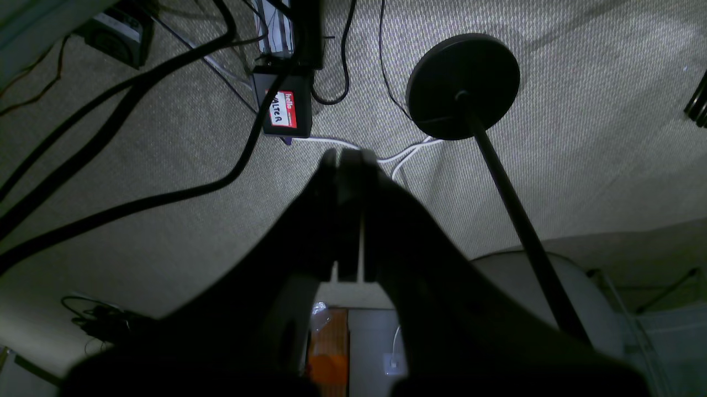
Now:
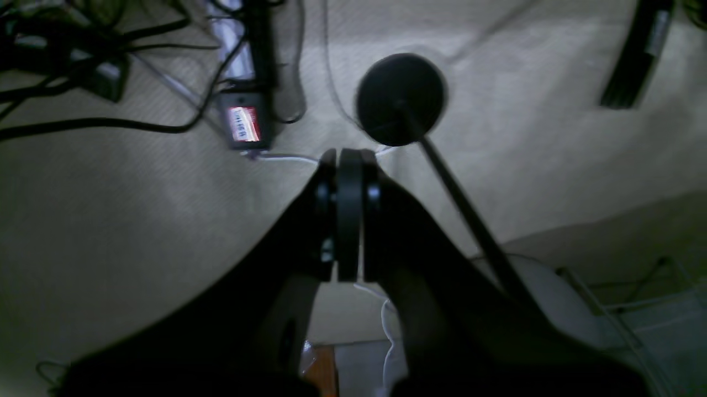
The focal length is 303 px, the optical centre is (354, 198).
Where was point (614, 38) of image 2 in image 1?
out of view
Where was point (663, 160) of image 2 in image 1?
out of view
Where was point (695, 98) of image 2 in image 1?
out of view
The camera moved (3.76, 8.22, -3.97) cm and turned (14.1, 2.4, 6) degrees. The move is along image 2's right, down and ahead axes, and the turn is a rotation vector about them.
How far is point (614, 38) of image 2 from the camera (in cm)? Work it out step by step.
In image 1: out of view, so can't triangulate
Depth ≈ 37.0 cm
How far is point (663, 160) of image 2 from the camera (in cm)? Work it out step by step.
In image 1: out of view, so can't triangulate
Depth ≈ 48.2 cm
